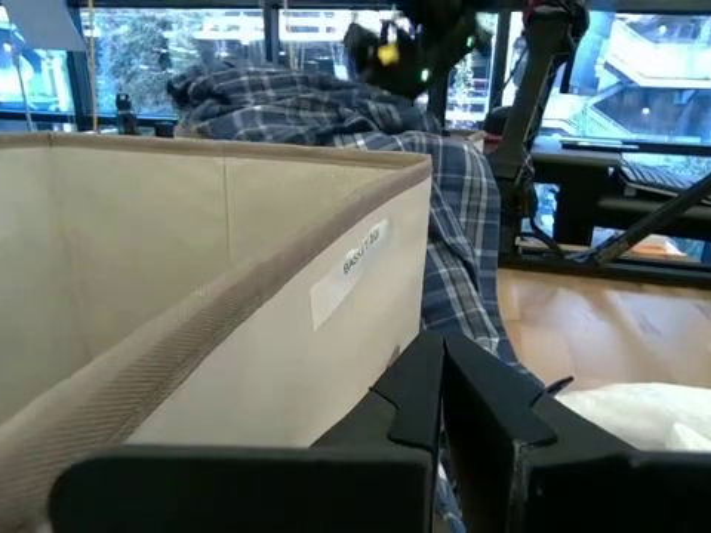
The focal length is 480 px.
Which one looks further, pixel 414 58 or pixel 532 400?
pixel 414 58

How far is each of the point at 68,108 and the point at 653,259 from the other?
380.3 centimetres

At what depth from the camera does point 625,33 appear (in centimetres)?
257.7

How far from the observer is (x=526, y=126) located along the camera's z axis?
0.665 meters

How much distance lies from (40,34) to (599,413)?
127.57 inches

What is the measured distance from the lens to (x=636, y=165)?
1021 mm

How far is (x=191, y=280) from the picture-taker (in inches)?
14.22

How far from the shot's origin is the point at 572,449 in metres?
0.055

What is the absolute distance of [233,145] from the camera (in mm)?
326

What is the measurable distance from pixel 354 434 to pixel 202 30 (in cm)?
363.6

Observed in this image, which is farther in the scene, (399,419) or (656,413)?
(656,413)

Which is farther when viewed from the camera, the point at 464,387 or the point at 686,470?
the point at 464,387

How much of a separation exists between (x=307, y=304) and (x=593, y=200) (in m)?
0.925

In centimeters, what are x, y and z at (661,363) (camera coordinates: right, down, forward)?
(31.6, 10.0, 47.2)

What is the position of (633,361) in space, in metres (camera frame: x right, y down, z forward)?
(0.287, 0.099, 0.476)

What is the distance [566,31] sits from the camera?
653 mm

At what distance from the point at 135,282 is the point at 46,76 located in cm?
382.8

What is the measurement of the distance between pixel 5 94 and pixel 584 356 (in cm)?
430.7

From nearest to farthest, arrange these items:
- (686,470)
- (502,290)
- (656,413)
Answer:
(686,470), (656,413), (502,290)

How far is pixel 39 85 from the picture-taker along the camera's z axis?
3426mm

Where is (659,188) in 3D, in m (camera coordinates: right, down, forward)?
(0.574, -0.147, 0.867)

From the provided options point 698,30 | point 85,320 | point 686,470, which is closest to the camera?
point 686,470

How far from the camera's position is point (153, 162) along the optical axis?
0.343 m
